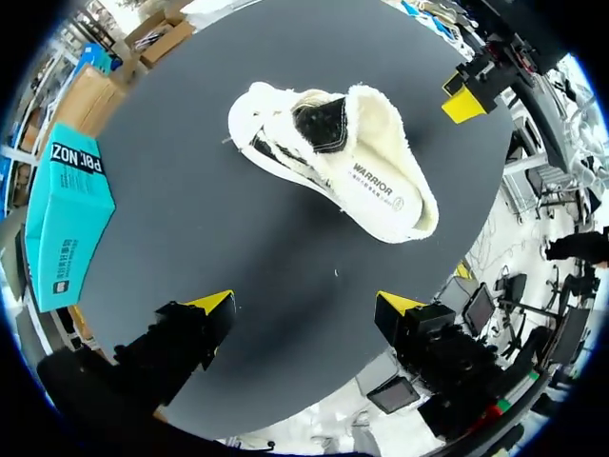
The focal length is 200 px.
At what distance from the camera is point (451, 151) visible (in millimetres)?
238

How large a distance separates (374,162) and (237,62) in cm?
28.1

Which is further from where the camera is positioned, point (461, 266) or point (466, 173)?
point (461, 266)

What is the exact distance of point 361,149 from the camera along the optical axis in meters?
0.207

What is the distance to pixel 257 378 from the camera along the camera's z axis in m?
0.217

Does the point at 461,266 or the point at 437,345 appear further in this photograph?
the point at 461,266

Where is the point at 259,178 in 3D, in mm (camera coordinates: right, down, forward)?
(-56, -54, 231)

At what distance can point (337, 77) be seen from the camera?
0.241m

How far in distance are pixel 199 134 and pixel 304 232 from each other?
0.200 metres

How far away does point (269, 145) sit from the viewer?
179mm

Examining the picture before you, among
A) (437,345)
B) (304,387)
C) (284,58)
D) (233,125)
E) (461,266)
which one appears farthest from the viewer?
(461,266)

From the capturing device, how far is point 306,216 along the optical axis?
0.752 ft

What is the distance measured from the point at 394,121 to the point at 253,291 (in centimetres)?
22.8

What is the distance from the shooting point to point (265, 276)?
0.225 metres

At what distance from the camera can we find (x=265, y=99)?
0.157m

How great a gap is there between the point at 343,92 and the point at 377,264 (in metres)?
0.237

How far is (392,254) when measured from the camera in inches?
9.00

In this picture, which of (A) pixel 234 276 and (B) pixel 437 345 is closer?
(B) pixel 437 345

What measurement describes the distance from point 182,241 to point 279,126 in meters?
0.188

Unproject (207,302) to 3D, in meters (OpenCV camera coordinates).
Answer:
(-0.049, 0.039, 0.086)

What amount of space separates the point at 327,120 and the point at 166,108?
305mm

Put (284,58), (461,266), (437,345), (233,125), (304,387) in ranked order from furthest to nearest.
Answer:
1. (461,266)
2. (284,58)
3. (304,387)
4. (233,125)
5. (437,345)

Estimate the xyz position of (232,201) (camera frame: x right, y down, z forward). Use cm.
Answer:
(-8.8, -2.7, 22.9)
